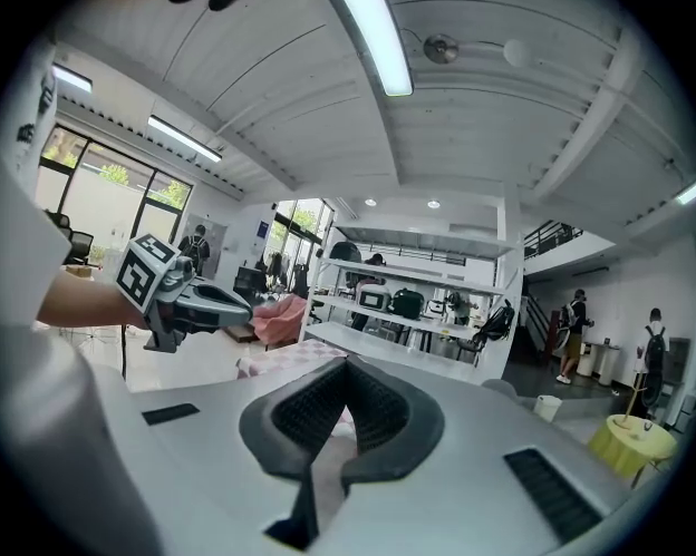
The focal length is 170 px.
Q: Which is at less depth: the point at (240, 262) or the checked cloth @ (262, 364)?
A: checked cloth @ (262, 364)
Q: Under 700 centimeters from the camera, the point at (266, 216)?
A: yes
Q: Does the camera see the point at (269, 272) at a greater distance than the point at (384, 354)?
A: yes
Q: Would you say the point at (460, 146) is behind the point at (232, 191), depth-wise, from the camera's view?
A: no
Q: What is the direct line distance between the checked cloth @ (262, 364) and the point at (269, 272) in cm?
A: 469
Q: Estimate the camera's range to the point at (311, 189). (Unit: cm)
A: 275
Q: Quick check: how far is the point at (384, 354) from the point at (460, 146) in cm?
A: 233
